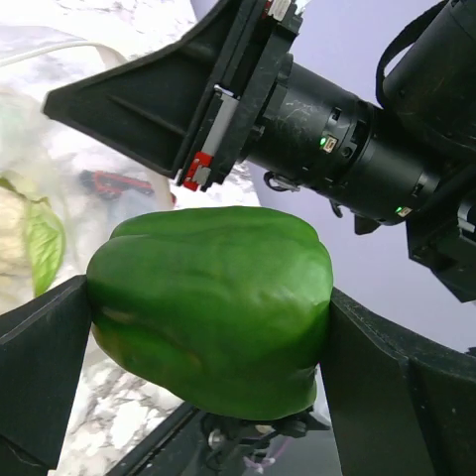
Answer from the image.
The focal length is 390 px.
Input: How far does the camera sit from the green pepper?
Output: 12 cm
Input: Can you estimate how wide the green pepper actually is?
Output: 8 cm
